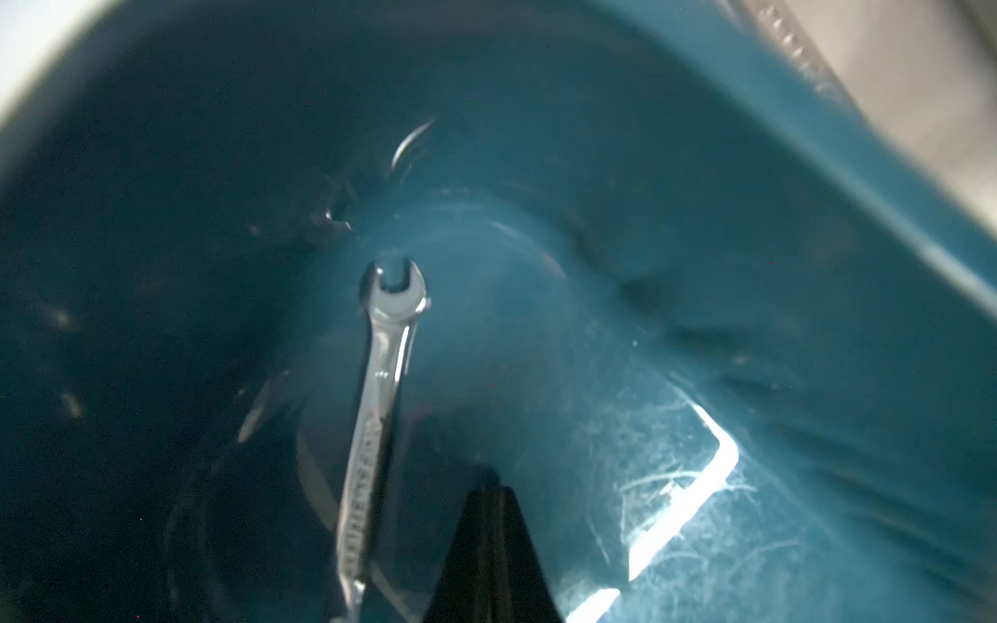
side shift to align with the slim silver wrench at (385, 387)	left by 1.2 inches
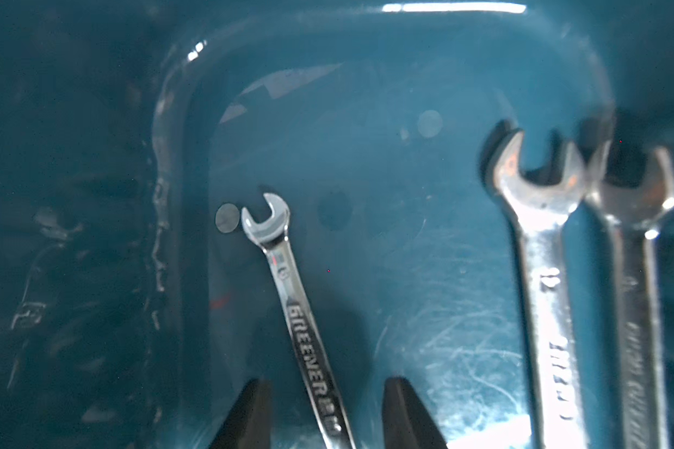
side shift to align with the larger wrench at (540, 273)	right by 2.4 inches
